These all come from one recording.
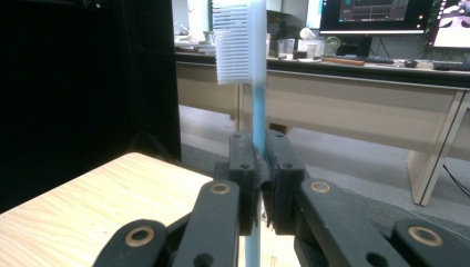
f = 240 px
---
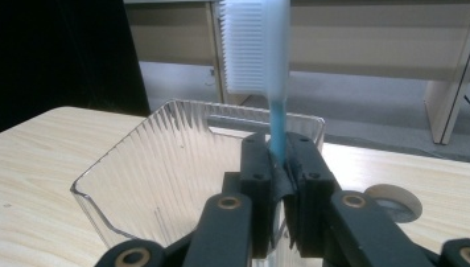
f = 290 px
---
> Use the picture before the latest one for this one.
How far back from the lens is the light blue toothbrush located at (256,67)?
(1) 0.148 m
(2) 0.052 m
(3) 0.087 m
3
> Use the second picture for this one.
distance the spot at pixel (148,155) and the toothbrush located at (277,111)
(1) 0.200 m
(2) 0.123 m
2
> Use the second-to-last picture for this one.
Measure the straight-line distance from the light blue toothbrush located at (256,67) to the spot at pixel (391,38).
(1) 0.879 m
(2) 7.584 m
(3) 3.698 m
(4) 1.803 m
4
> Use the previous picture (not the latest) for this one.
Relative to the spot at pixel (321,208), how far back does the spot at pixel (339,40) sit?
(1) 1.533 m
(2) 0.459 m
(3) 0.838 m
1
